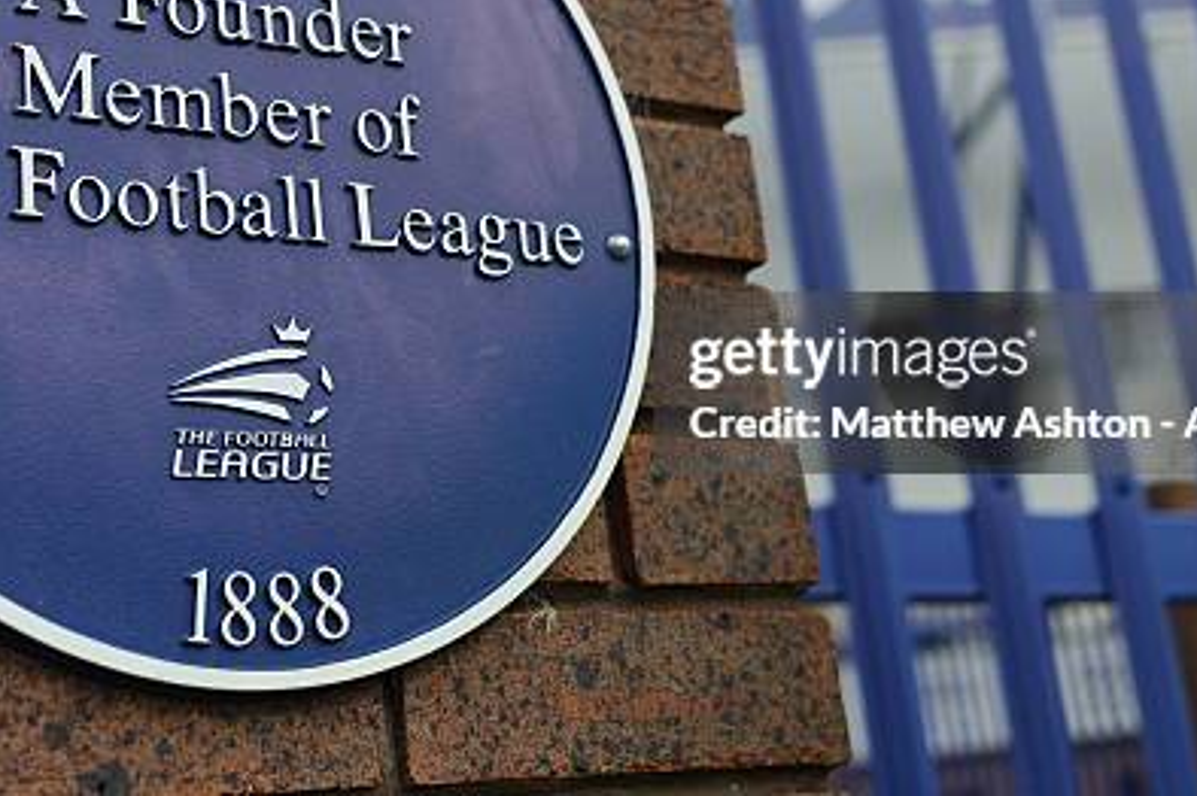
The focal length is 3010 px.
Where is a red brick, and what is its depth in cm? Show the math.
Location: (624, 694)
Endpoints: (405, 709), (833, 679)
Span in the image = sqrt((833 - 405)^2 + (709 - 679)^2) = 429 px
Real span: about 16.1 cm
Distance = focal length * real span / span in the image = 3010 * 16.1 / 429 = 113.0 cm
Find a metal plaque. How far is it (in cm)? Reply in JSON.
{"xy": [177, 202], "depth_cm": 109.2}
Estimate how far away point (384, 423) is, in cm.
111.1
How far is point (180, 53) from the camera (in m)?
1.117
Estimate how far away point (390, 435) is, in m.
1.110
